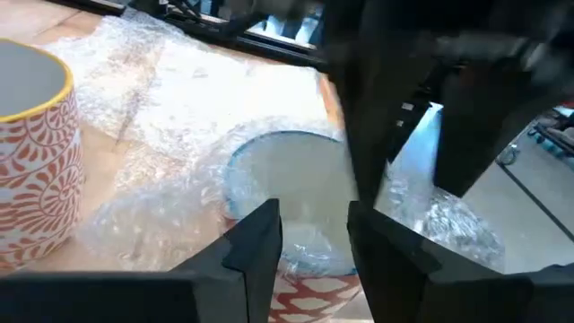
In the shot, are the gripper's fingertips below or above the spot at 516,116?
Below

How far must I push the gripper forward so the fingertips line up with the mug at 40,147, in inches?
0.8 in

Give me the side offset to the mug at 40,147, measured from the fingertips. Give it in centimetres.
Left: 11.6 cm

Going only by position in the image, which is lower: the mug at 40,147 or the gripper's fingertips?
The gripper's fingertips

